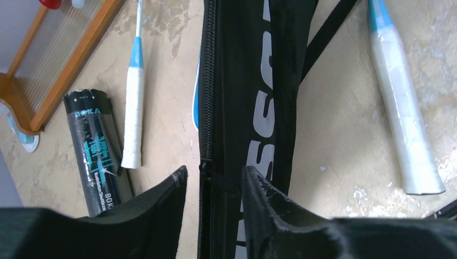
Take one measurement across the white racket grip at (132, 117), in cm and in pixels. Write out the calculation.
True span ≈ 15.7 cm
Edges: (131, 168), (134, 67)
Span in pixels = √((134 - 131)² + (168 - 67)²) = 101 px
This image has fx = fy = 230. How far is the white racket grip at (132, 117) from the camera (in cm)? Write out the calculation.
Depth = focal length · true span / span in pixels = 230 · 15.7 / 101 = 35.8 cm
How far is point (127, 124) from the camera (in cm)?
36.4
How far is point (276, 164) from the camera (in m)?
0.224
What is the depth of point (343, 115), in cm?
26.1
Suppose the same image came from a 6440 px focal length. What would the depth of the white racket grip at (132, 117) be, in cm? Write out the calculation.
Depth = focal length · true span / span in pixels = 6440 · 15.7 / 101 = 1001.1 cm
